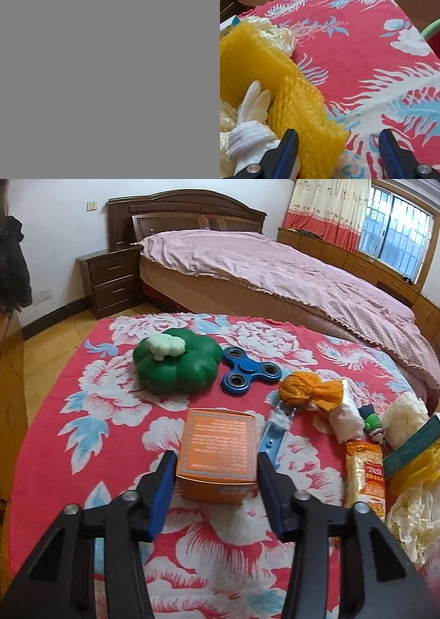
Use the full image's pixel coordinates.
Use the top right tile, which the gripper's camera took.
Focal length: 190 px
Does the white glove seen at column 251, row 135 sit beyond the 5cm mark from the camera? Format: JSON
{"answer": true}
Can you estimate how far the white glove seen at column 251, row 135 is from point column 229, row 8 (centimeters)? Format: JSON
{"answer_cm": 181.0}
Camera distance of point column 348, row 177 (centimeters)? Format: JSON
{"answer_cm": 12.2}
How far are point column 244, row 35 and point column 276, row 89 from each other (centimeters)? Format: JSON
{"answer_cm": 5.0}
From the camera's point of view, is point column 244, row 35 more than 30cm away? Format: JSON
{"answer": false}
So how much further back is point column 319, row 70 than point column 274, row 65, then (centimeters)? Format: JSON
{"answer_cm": 5.5}
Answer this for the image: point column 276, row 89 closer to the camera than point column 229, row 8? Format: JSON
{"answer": true}
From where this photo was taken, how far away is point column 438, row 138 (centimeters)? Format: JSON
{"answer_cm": 11.6}
